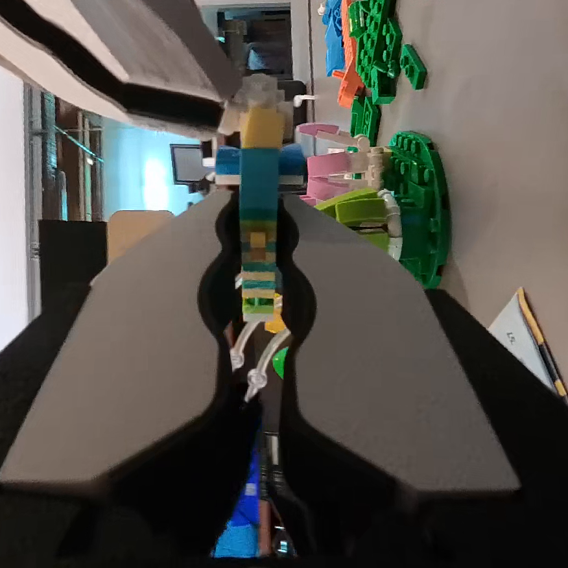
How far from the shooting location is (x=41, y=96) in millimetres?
3895

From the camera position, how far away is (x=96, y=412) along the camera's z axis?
72mm

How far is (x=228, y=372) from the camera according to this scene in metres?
0.079

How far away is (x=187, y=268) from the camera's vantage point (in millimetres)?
99

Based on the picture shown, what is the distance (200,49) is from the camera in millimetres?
99

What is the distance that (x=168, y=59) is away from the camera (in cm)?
9.9

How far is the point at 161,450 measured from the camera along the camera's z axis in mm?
68

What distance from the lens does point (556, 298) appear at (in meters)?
0.124

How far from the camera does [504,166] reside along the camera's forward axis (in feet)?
0.466
